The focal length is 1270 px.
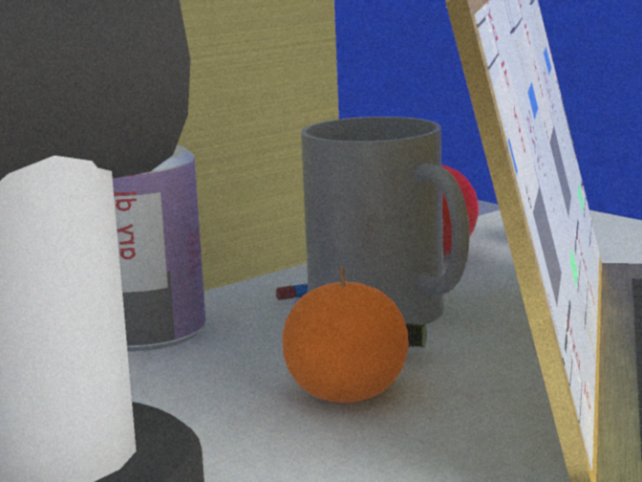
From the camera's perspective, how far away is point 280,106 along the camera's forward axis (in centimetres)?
119.5

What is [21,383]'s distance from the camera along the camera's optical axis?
0.473 metres

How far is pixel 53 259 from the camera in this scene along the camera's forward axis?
0.466 metres

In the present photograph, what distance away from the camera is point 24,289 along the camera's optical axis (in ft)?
1.522

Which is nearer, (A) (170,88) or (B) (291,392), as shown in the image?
(A) (170,88)

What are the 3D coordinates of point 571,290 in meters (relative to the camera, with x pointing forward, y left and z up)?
(0.596, -0.118, -0.023)

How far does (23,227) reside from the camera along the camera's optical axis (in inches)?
18.05

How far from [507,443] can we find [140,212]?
0.817 feet

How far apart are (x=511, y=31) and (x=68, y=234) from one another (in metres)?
0.241

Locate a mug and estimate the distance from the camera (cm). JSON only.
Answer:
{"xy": [382, 210], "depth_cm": 73.1}

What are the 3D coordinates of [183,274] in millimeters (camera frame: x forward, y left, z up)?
(735, 79, -20)

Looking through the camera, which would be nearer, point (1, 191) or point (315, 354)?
point (1, 191)

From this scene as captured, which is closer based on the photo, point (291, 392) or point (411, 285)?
point (291, 392)

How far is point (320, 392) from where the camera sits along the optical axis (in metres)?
0.632

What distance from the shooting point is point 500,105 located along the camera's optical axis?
48.8 cm

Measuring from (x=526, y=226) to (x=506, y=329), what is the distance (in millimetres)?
264

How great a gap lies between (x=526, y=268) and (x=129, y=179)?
289 millimetres

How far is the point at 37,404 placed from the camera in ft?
1.561
